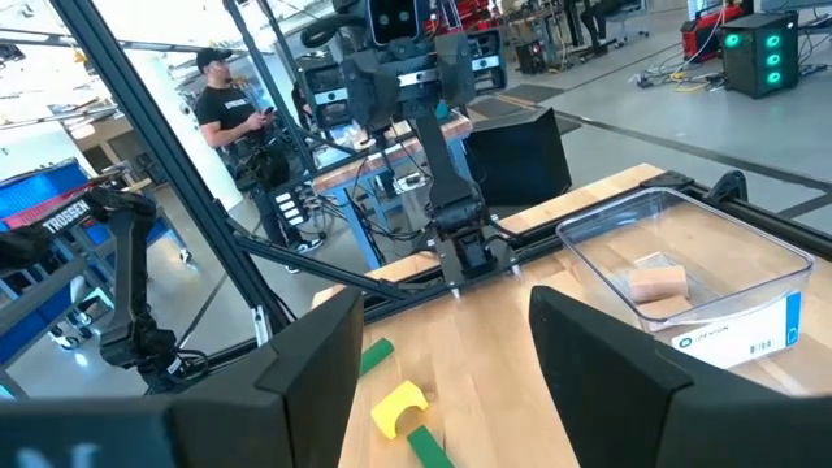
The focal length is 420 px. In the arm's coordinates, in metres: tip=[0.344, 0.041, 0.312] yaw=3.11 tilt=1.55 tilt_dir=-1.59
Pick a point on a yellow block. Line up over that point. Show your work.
Yellow block: at (406, 397)
Spot straight below the gripper: below the image
Offset right in the image ≈ -0.140 m
Offset up in the image ≈ 0.295 m
Image right, in the arm's axes = (cos(yaw), sin(yaw)) = (cos(3.11), sin(3.11)) = (-1.000, 0.032)
Image up, in the arm's axes = (-sin(yaw), cos(yaw)) = (-0.032, -1.000)
Move = offset right · image right + offset up · image up = -0.140 · (-1.000, 0.032) + 0.295 · (-0.032, -1.000) = (0.131, -0.299) m
Target = tip + move = (0.344, 0.041) + (0.131, -0.299) = (0.475, -0.258) m
Length of the move = √(0.131² + (-0.299)²) = 0.326 m
Lined up already (within 0.02 m)? 0.326 ≥ 0.02, so no
